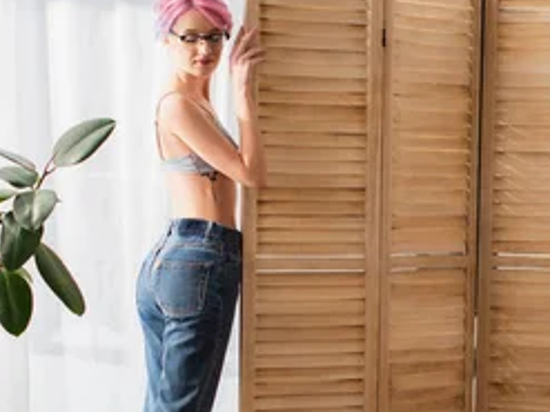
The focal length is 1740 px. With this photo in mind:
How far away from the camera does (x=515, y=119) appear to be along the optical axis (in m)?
4.87

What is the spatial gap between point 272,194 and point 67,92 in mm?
594

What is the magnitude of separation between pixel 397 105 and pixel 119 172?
77 centimetres

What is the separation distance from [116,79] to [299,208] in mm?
622

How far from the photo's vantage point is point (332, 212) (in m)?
4.59

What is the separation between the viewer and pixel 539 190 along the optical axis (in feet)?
15.9

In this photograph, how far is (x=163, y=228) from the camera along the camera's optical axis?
487cm

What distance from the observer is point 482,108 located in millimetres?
4916

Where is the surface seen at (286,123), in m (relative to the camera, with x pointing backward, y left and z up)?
(-4.53, -0.03, 0.21)

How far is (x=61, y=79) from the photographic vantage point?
181 inches

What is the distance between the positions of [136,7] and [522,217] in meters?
1.21

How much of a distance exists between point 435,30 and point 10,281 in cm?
161

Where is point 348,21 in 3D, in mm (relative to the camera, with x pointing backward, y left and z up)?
(-4580, -192, 482)

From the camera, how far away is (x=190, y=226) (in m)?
4.47

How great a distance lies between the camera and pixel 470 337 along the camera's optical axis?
4.90 m

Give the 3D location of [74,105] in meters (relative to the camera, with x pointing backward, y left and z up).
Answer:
(-4.60, 0.52, 0.26)

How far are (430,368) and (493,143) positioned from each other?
657 mm

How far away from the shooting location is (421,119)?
4.73m
